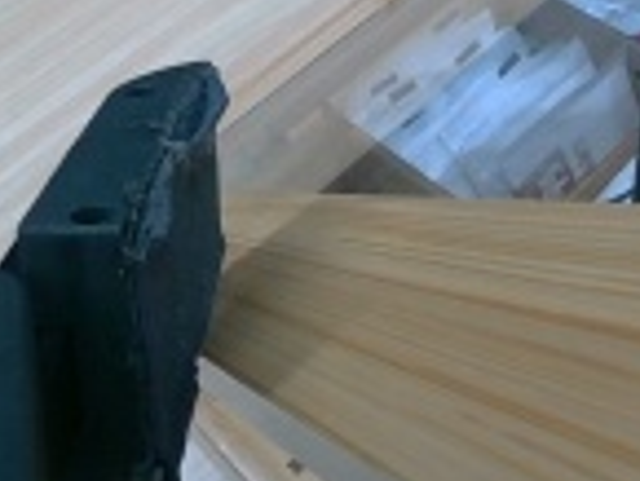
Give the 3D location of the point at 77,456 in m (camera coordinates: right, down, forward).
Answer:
(-0.023, 0.020, 0.093)

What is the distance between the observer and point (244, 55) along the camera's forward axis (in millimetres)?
386

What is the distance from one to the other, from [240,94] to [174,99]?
0.487ft

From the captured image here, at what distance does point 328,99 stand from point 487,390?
0.185 meters

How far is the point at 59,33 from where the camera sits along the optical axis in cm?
41.6

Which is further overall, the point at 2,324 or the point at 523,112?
the point at 523,112

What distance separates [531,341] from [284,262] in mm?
49

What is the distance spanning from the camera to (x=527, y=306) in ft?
0.291

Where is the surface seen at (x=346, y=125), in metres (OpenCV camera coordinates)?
(0.007, -0.031, 0.259)

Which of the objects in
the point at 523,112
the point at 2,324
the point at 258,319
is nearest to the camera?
the point at 2,324

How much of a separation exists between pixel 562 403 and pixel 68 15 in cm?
38.6

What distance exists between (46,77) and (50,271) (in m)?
0.332

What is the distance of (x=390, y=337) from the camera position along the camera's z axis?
0.098 metres

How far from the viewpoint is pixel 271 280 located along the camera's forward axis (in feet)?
0.411

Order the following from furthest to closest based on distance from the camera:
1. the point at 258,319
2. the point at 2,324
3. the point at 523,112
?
1. the point at 523,112
2. the point at 258,319
3. the point at 2,324

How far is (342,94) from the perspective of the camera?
0.857ft

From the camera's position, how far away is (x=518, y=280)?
9.3cm

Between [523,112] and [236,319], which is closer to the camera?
[236,319]

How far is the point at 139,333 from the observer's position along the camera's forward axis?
90mm

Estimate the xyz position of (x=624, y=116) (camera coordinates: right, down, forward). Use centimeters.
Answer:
(8.0, -3.3, 24.7)

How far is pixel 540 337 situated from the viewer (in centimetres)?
8.4

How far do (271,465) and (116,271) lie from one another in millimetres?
125

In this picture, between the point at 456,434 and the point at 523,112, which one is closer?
the point at 456,434
